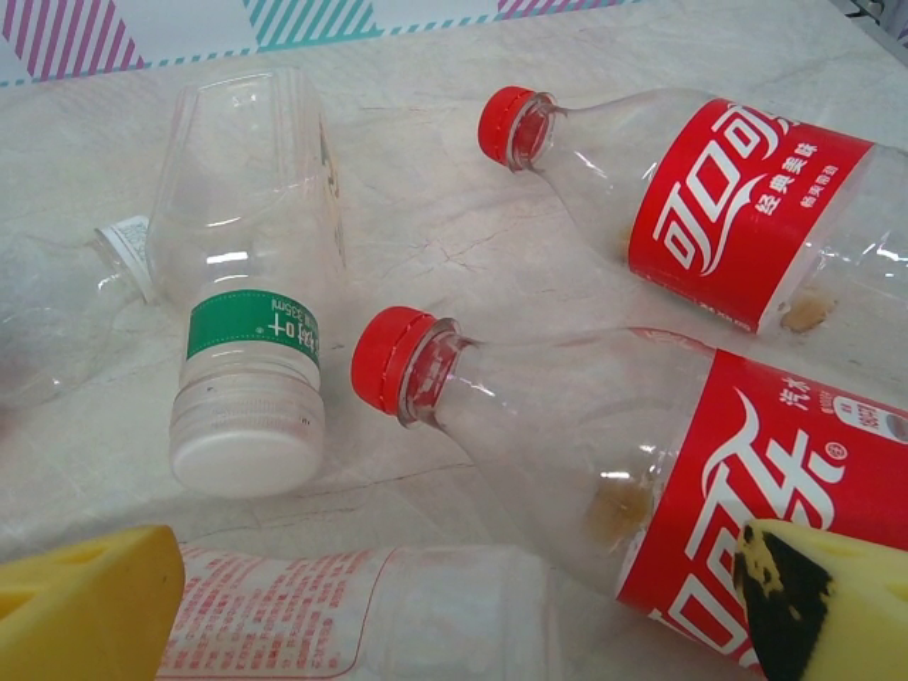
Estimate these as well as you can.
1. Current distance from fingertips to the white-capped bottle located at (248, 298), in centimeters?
10.3cm
